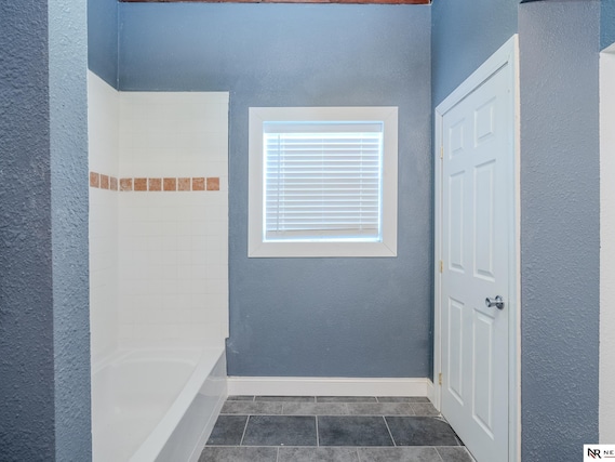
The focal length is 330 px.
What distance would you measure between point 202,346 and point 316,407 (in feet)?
2.97

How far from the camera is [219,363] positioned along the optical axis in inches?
89.5

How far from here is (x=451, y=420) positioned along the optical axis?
2.06 m

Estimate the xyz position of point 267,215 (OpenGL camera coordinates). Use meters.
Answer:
(-0.30, 0.11, -2.47)

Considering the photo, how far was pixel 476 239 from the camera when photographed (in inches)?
70.0

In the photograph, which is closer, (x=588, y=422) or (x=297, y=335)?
(x=588, y=422)

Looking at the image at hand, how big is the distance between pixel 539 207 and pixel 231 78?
210 cm

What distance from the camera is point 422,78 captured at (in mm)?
2441

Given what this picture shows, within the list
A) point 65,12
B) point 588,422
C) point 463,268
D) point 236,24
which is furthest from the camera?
point 236,24

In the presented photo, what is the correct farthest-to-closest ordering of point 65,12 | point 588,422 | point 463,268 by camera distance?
point 463,268, point 588,422, point 65,12

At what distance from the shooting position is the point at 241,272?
8.00 feet

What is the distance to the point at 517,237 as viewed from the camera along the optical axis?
142 cm

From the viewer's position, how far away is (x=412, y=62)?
8.00 ft

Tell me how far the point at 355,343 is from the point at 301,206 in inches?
42.9

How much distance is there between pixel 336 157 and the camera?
97.0 inches

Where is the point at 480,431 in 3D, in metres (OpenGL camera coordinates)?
(0.89, -1.03, -1.72)

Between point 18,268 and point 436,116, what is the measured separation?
2.40 metres

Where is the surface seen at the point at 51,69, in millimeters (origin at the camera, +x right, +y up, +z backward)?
(-404, 254, -520)

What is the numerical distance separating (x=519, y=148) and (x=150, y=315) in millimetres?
2470

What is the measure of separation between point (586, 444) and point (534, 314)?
55cm

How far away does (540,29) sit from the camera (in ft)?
4.56

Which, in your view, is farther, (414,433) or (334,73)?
(334,73)

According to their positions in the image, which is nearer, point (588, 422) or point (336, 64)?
point (588, 422)
